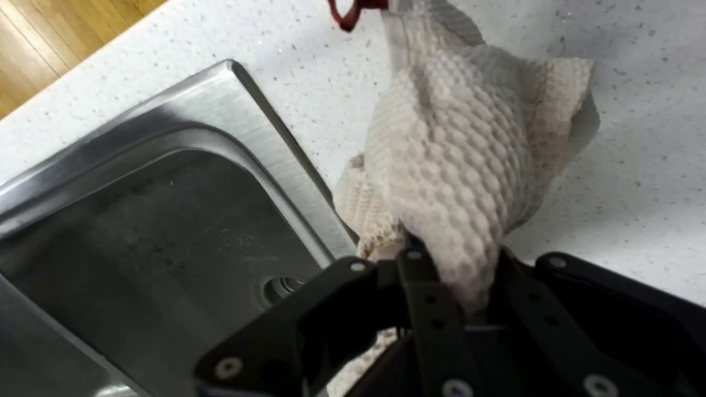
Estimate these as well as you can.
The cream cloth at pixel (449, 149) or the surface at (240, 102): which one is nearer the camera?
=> The closer one is the cream cloth at pixel (449, 149).
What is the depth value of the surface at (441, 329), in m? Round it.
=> Close to 0.09 m.
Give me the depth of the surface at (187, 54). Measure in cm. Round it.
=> Depth: 25 cm.
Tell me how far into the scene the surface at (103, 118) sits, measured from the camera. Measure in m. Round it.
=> About 0.29 m from the camera.
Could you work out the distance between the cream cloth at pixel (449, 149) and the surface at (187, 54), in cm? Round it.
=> 20 cm or so.
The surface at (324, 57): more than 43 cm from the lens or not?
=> No.
